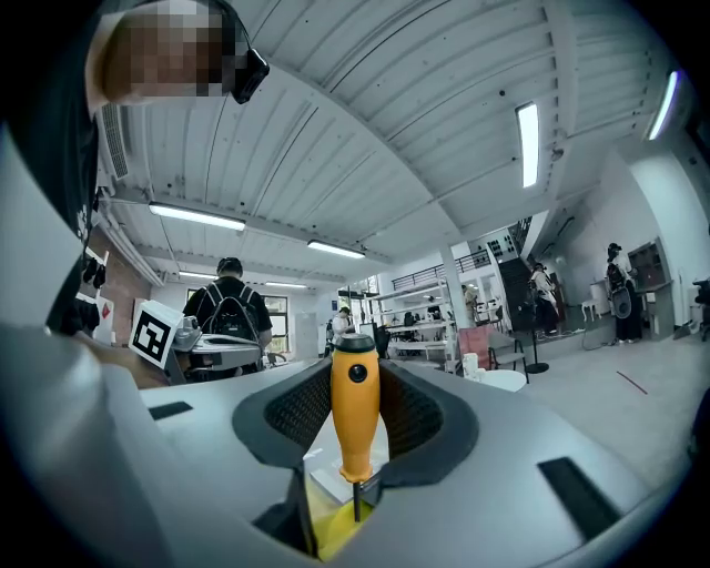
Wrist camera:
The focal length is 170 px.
range to point (237, 181) - 5 ft
Euclidean point (365, 191)–point (253, 242) - 8 ft
distance camera to point (365, 191) - 7 ft
